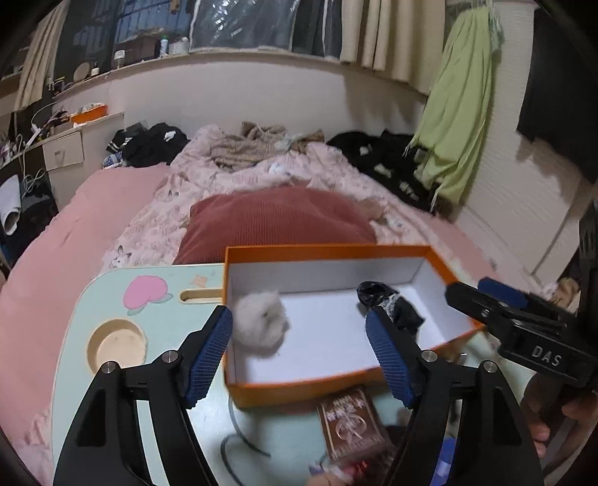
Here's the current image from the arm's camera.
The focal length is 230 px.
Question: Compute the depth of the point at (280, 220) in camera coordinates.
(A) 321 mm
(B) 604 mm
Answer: A

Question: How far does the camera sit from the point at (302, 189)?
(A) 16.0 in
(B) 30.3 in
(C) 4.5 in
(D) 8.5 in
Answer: A

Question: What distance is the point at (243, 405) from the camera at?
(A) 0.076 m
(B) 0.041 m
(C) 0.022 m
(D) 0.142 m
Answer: D

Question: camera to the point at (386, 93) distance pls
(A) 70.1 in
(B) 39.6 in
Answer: B

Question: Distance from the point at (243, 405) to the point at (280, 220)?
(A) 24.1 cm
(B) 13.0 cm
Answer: A

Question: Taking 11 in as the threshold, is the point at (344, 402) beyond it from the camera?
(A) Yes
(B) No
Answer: B

